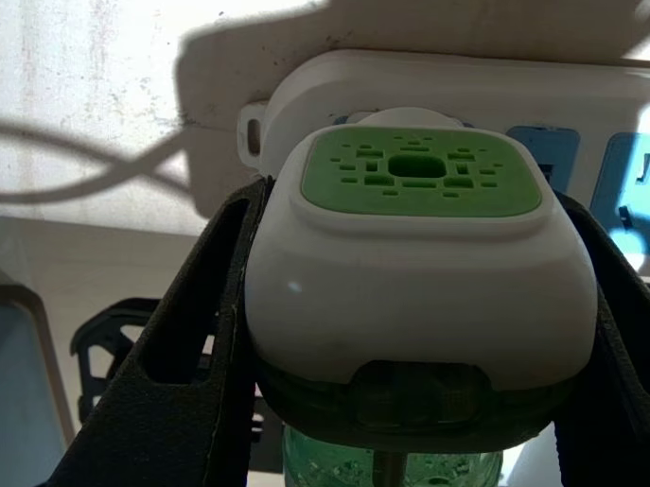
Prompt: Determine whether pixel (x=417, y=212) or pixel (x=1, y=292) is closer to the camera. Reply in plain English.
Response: In the comparison between pixel (x=417, y=212) and pixel (x=1, y=292), the closer to the camera is pixel (x=417, y=212).

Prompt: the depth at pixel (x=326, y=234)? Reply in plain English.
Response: From where the picture was taken, pixel (x=326, y=234) is about 8.1 centimeters away.

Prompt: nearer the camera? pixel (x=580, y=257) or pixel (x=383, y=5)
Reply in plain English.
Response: Measured from the camera, the closer of pixel (x=580, y=257) and pixel (x=383, y=5) is pixel (x=580, y=257).

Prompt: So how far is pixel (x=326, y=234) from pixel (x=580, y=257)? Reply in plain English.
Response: Between pixel (x=326, y=234) and pixel (x=580, y=257), the distance is 3.4 centimeters.

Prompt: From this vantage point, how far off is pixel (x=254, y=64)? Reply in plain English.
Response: The z-distance from the camera to pixel (x=254, y=64) is 17.5 centimeters.

